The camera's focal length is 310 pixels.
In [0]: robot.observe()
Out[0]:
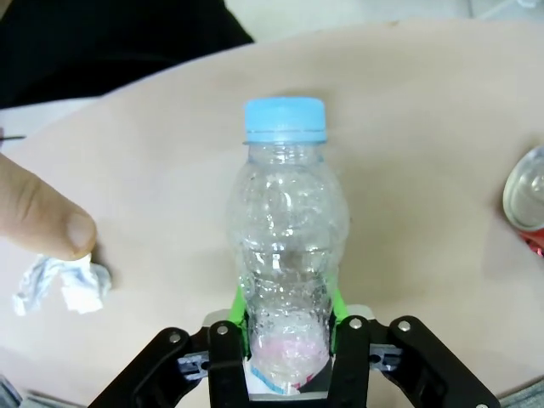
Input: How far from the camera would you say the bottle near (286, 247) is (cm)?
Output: roughly 10.5 cm
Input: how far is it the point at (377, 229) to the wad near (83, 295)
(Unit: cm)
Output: roughly 17.8 cm
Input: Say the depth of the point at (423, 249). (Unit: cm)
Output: roughly 15.1 cm
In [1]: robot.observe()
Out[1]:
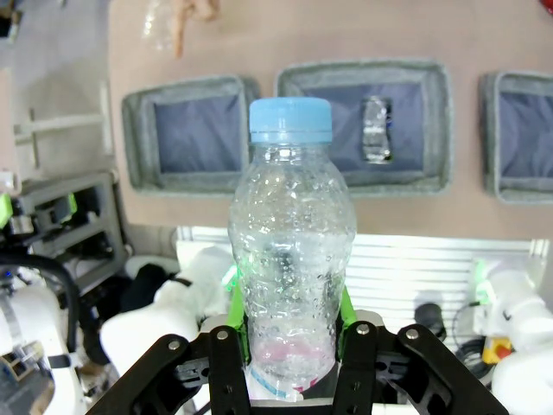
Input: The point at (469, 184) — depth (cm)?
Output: roughly 51.7 cm
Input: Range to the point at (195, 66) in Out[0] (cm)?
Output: roughly 14.3 cm
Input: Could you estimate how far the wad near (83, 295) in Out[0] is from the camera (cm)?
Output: roughly 16.7 cm
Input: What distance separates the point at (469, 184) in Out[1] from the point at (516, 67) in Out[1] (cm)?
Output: roughly 25.3 cm
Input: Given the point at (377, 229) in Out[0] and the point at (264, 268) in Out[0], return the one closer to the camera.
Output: the point at (264, 268) in Out[0]
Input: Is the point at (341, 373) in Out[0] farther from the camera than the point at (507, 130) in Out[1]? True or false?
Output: false
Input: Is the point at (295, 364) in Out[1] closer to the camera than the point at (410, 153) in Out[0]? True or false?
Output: true
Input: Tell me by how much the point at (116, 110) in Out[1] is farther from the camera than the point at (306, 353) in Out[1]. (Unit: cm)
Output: roughly 57.6 cm
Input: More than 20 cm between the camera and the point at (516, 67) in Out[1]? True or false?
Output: true
